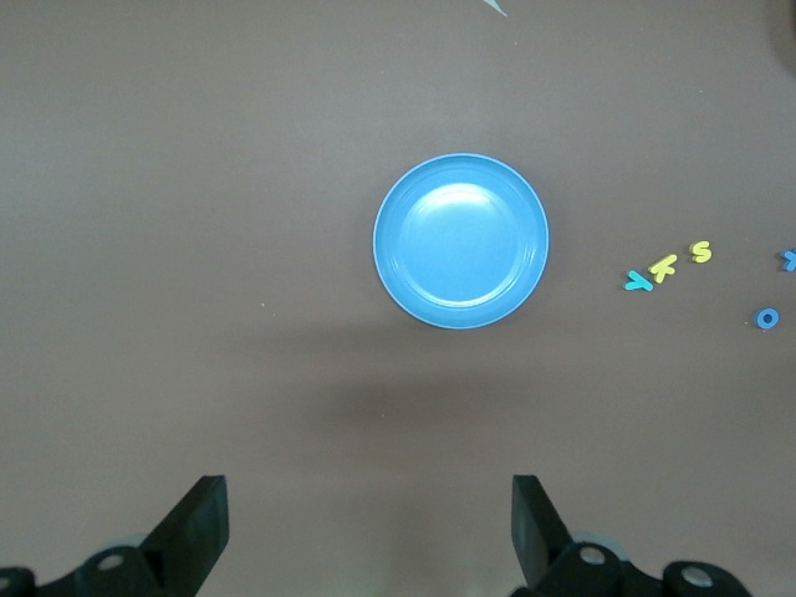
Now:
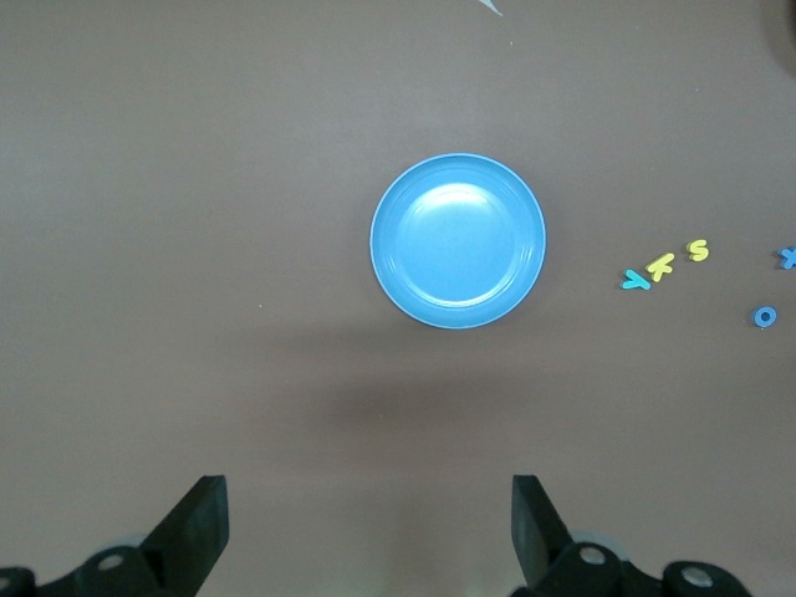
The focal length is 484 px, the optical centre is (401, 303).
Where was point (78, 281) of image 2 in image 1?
[81, 279]
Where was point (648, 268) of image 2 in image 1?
[651, 269]
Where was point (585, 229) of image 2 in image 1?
[588, 230]
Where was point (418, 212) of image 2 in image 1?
[421, 212]
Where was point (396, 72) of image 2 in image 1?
[400, 72]
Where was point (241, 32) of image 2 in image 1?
[246, 31]
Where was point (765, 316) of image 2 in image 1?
[767, 318]
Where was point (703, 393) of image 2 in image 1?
[705, 395]
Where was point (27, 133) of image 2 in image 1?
[31, 131]
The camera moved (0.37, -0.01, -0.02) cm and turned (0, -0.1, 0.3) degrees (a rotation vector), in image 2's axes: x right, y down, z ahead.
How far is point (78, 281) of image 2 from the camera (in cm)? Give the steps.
Same point in image 1: (81, 279)
Lens distortion: small
With the camera's turn undone = (81, 279) rotated by (0, 0.1, -0.3) degrees = (82, 281)
Shift in x = 82 - 78 = 4 px, too small to triangulate
Depth ≈ 58.4 cm
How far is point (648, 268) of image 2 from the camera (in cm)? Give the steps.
Same point in image 1: (651, 269)
Lens distortion: small
With the camera's turn undone = (651, 269) rotated by (0, 0.1, -0.3) degrees = (652, 268)
Shift in x = 652 - 648 = 4 px, too small to triangulate
Depth ≈ 56.5 cm
